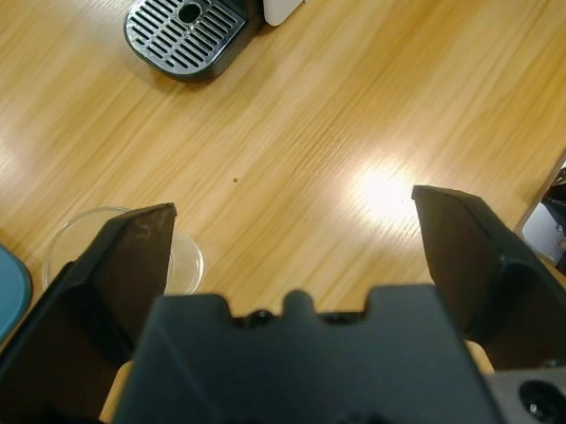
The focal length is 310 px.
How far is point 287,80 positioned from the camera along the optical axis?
0.931 ft

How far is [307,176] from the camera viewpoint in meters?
0.272

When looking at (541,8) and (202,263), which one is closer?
(202,263)

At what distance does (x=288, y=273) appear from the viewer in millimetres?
259

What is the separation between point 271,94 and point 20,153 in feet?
0.722

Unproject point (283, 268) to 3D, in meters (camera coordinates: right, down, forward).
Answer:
(0.001, 0.047, 0.260)

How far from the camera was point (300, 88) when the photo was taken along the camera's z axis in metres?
0.283

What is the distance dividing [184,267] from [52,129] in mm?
165

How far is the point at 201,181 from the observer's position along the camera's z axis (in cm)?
27.0

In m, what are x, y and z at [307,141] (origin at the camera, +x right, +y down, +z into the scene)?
(0.022, -0.061, 0.276)

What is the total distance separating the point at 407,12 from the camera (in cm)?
29.5

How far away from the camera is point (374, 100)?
0.282m

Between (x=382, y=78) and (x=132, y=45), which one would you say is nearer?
(x=132, y=45)

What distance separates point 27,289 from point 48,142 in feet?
0.404

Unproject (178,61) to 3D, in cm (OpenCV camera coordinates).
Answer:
(-8.4, -12.1, 26.1)

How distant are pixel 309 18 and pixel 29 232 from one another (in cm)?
30.6

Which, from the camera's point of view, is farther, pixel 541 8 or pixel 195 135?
pixel 541 8

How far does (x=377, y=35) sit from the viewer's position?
11.47 inches

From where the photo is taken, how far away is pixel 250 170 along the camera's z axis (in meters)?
0.272

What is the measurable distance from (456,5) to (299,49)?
156mm

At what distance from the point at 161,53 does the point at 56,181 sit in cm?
13.8
